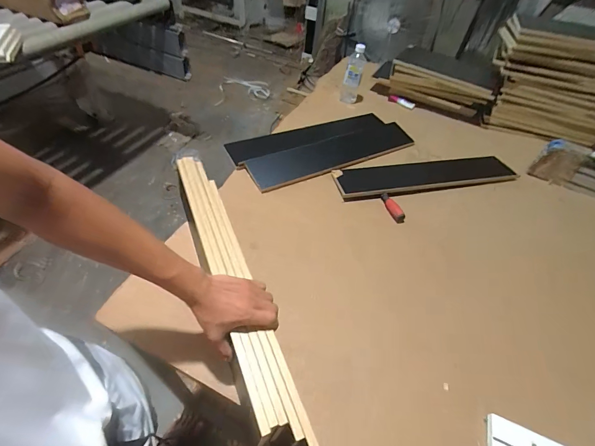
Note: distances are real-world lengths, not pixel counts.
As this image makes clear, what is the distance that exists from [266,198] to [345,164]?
27.2 cm

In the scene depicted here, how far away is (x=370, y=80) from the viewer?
1278 millimetres

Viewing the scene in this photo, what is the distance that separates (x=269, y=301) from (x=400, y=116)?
996 millimetres

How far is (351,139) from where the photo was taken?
1.029 m

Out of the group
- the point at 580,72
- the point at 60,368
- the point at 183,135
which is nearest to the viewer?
the point at 60,368

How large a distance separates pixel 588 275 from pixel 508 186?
1.038 feet

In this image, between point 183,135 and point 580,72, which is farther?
point 183,135

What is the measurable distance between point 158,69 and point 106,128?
830 millimetres

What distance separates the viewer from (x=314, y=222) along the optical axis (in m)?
0.790

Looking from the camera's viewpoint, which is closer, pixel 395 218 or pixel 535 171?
pixel 395 218

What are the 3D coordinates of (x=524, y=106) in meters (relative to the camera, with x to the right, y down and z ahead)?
(0.849, -0.437, 1.153)

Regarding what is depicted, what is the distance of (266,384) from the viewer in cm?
42.7

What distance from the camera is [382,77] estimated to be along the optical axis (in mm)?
1249

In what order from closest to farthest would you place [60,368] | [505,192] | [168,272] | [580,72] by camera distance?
[60,368]
[168,272]
[505,192]
[580,72]

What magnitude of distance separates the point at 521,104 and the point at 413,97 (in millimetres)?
387

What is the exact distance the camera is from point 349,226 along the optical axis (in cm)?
78.4

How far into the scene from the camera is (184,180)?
683 mm

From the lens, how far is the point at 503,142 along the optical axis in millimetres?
1166

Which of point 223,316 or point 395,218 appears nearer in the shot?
point 223,316

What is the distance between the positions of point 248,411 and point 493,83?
1.520 metres

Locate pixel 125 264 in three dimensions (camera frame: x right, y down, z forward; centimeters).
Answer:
(-22.7, 5.5, 40.5)

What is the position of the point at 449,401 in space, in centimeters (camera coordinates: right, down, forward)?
(26.4, 30.9, 53.4)

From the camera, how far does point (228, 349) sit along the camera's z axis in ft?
1.572
